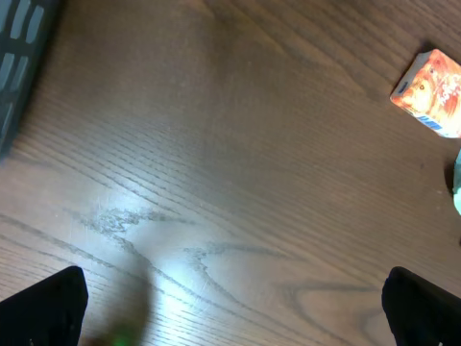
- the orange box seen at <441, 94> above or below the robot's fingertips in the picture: above
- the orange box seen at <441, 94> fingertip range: 28.8 centimetres
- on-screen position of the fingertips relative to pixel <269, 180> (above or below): below
